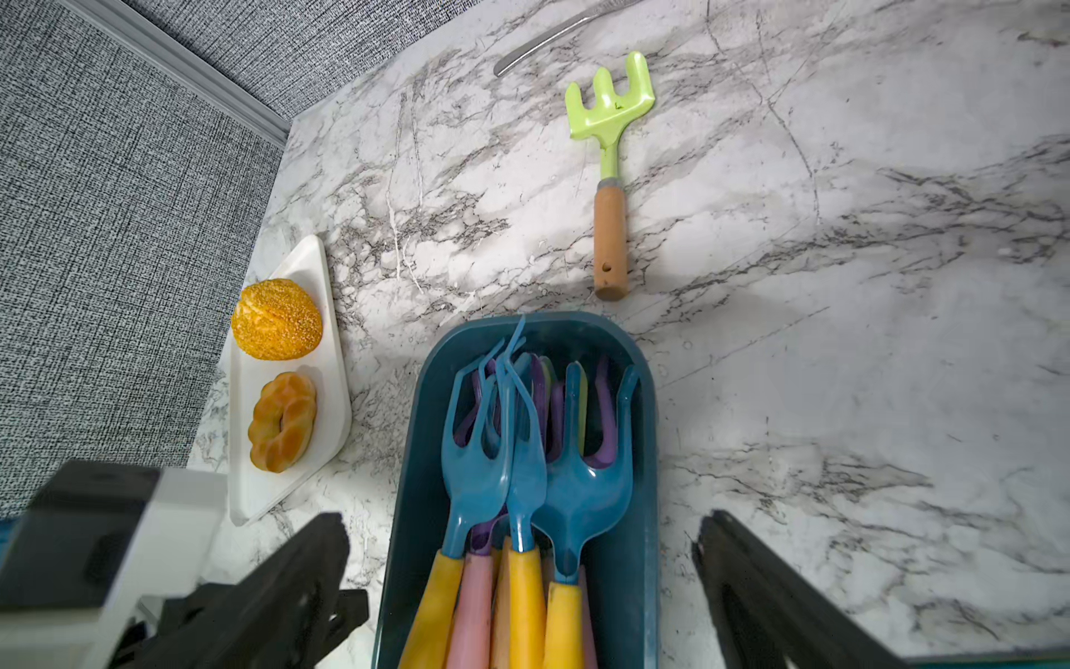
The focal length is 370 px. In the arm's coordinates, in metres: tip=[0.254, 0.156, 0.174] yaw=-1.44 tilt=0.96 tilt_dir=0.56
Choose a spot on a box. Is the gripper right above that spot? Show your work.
Box: pixel (416, 463)
Going straight down, the gripper lands at: (662, 508)
Error right in the picture ~ -0.149 m
Error up in the picture ~ 0.025 m
Picture right, in the arm's axes = (cos(yaw), sin(yaw)) = (cos(-1.44), sin(-1.44)) = (0.130, -0.991)
Picture up, in the arm's axes = (-sin(yaw), cos(yaw)) = (0.991, 0.130)
Move = error right * picture right + error up * picture up = -0.149 * (0.130, -0.991) + 0.025 * (0.991, 0.130) = (0.005, 0.151) m
New position = tip + move = (0.254, 0.156) + (0.005, 0.151) = (0.259, 0.307) m
Distance to move = sqrt(0.005**2 + 0.151**2) = 0.151 m
Lined up (within 0.02 m)? 0.151 >= 0.02, so no
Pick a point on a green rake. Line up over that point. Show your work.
Green rake: pixel (612, 173)
Going straight down, the gripper lands at: (662, 508)
Error right in the picture ~ -0.005 m
Error up in the picture ~ 0.225 m
Picture right, in the arm's axes = (cos(yaw), sin(yaw)) = (cos(-1.44), sin(-1.44)) = (0.130, -0.991)
Picture up, in the arm's axes = (-sin(yaw), cos(yaw)) = (0.991, 0.130)
Move = error right * picture right + error up * picture up = -0.005 * (0.130, -0.991) + 0.225 * (0.991, 0.130) = (0.222, 0.034) m
New position = tip + move = (0.254, 0.156) + (0.222, 0.034) = (0.476, 0.190) m
Distance to move = sqrt(0.222**2 + 0.034**2) = 0.225 m
Lined up to begin with (within 0.02 m)? 0.225 >= 0.02, so no
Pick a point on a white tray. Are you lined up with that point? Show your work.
White tray: pixel (331, 349)
Going straight down, the gripper lands at: (662, 508)
Error right in the picture ~ -0.364 m
Error up in the picture ~ 0.153 m
Picture right, in the arm's axes = (cos(yaw), sin(yaw)) = (cos(-1.44), sin(-1.44)) = (0.130, -0.991)
Picture up, in the arm's axes = (-sin(yaw), cos(yaw)) = (0.991, 0.130)
Move = error right * picture right + error up * picture up = -0.364 * (0.130, -0.991) + 0.153 * (0.991, 0.130) = (0.104, 0.381) m
New position = tip + move = (0.254, 0.156) + (0.104, 0.381) = (0.358, 0.537) m
Distance to move = sqrt(0.104**2 + 0.381**2) = 0.395 m
Lined up (within 0.02 m)? 0.395 >= 0.02, so no
